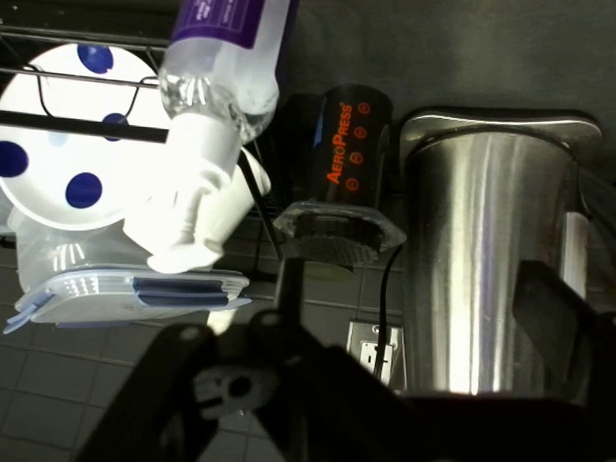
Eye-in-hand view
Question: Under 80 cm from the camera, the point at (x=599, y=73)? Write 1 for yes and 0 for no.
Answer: 1

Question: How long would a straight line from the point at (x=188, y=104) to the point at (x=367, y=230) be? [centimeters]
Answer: 20.1 cm

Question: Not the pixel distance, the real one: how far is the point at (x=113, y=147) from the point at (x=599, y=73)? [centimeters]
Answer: 36.4 cm

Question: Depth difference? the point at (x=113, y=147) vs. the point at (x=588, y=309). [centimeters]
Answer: 24.3 cm

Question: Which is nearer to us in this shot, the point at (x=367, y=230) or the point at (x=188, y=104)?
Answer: the point at (x=188, y=104)

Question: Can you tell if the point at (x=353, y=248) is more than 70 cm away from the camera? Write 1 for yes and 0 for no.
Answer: 0

